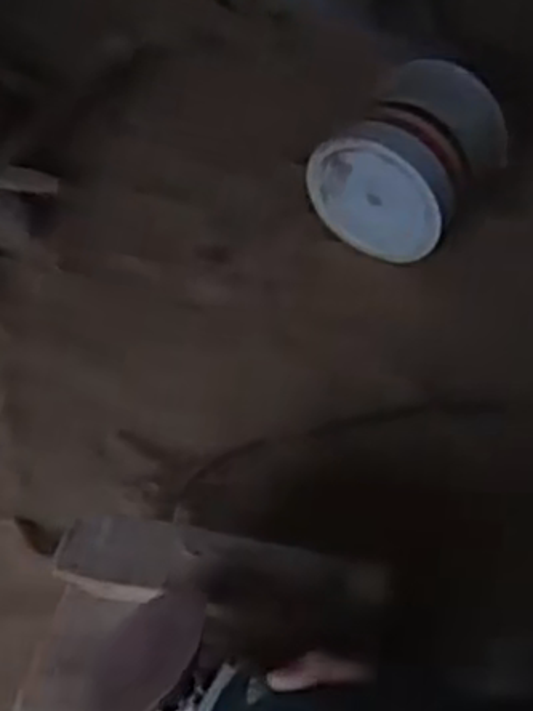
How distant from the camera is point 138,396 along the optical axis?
3.841 feet

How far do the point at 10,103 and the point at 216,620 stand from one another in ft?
2.689

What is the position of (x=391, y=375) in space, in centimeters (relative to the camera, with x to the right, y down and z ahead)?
(13.8, 2.2, 118.1)

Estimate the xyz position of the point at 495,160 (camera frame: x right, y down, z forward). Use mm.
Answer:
(288, -244, 1313)

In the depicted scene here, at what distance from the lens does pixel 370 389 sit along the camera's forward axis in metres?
1.169

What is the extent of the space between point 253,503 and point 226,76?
712mm

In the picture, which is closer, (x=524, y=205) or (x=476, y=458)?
(x=476, y=458)

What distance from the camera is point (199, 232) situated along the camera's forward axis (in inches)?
52.45

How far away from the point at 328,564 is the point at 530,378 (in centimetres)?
44.4

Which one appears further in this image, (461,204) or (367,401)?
(461,204)

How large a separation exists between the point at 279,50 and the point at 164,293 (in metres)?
0.457

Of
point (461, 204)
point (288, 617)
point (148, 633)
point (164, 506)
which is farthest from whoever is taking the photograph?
point (461, 204)

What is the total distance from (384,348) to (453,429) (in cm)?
13.3

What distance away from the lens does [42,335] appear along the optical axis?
1.198 m

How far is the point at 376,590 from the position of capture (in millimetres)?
803

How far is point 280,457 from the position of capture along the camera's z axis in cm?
108.9

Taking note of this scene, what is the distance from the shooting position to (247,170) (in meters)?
1.390

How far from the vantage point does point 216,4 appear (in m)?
1.504

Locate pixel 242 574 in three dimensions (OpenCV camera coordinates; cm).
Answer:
(-1.7, 15.7, 79.4)

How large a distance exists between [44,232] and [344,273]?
0.372 metres

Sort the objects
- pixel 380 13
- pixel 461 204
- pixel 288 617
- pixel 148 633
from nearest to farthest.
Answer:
pixel 148 633 → pixel 288 617 → pixel 461 204 → pixel 380 13

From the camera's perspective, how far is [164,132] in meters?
1.424

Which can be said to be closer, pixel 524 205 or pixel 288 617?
pixel 288 617
